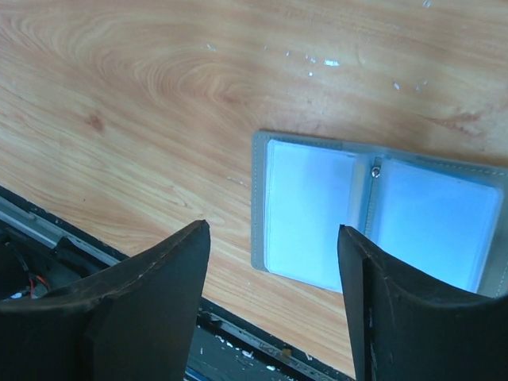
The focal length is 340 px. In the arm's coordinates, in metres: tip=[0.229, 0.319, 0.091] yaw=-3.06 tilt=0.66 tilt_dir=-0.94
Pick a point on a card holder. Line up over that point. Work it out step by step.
Card holder: at (327, 182)
Where the gripper would land: (316, 186)
Error right in the picture ~ 0.007 m
Error up in the picture ~ 0.003 m
Picture right, in the arm's axes = (cos(yaw), sin(yaw)) = (cos(-3.06), sin(-3.06)) = (-0.997, -0.082)
Picture up, in the arm's axes = (-sin(yaw), cos(yaw)) = (0.082, -0.997)
Move = error right * picture right + error up * picture up = 0.007 * (-0.997, -0.082) + 0.003 * (0.082, -0.997) = (-0.007, -0.004) m
Goal = tip + move = (0.229, 0.319) + (-0.007, -0.004) = (0.222, 0.315) m
Distance to move = sqrt((-0.007)**2 + (-0.004)**2) = 0.008 m
Lined up before moving (within 0.02 m)? 0.008 < 0.02, so yes
